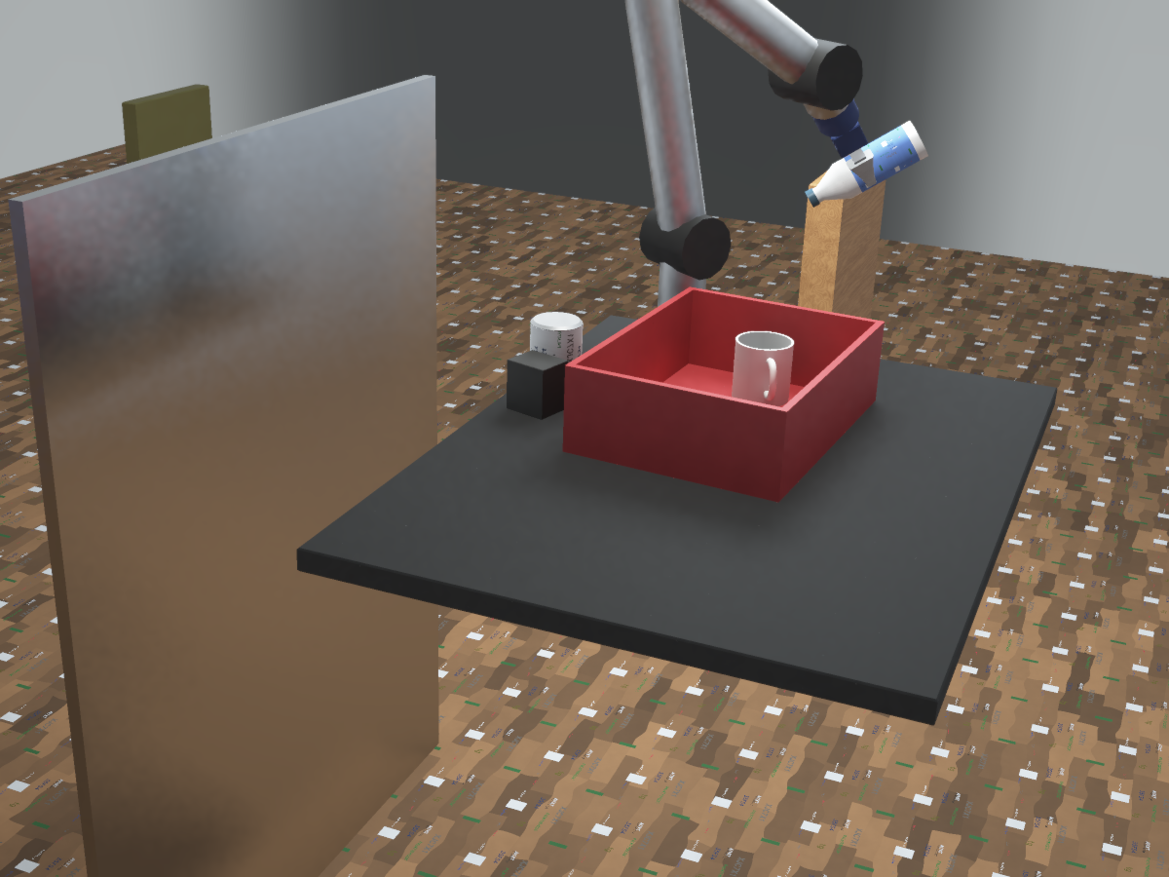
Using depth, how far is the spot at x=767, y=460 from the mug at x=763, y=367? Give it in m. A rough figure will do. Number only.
0.3

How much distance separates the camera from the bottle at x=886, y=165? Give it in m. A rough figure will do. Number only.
2.5

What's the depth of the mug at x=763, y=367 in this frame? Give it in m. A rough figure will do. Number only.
2.1

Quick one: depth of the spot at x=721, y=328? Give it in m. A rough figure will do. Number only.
2.3

